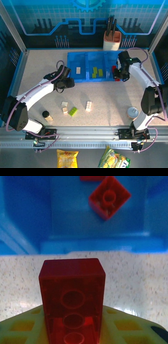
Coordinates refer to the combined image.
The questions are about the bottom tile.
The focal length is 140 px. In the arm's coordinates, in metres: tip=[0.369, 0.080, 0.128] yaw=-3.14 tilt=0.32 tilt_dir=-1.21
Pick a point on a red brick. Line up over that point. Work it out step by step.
Red brick: at (72, 295)
Going straight down, the gripper lands at: (74, 312)
Error right in the picture ≈ 0.002 m
Error up in the picture ≈ 0.021 m
Picture right, in the arm's axes = (cos(yaw), sin(yaw)) = (cos(-3.14), sin(-3.14)) = (-1.000, -0.002)
Picture up, in the arm's axes = (-sin(yaw), cos(yaw)) = (0.002, -1.000)
Move = error right · picture right + error up · picture up = 0.002 · (-1.000, -0.002) + 0.021 · (0.002, -1.000) = (-0.002, -0.021) m
Target = tip + move = (0.369, 0.080) + (-0.002, -0.021) = (0.367, 0.059) m
Distance to move = √((-0.002)² + (-0.021)²) = 0.021 m
Lined up before the move (within 0.02 m)? 0.021 ≥ 0.02, so no
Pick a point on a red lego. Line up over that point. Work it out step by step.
Red lego: at (109, 197)
Going straight down, the gripper lands at: (74, 312)
Error right in the picture ≈ 0.031 m
Error up in the picture ≈ 0.092 m
Picture right, in the arm's axes = (cos(yaw), sin(yaw)) = (cos(-3.14), sin(-3.14)) = (-1.000, -0.002)
Picture up, in the arm's axes = (-sin(yaw), cos(yaw)) = (0.002, -1.000)
Move = error right · picture right + error up · picture up = 0.031 · (-1.000, -0.002) + 0.092 · (0.002, -1.000) = (-0.031, -0.092) m
Target = tip + move = (0.369, 0.080) + (-0.031, -0.092) = (0.338, -0.012) m
Distance to move = √((-0.031)² + (-0.092)²) = 0.097 m
Lined up before the move (within 0.02 m)? 0.097 ≥ 0.02, so no
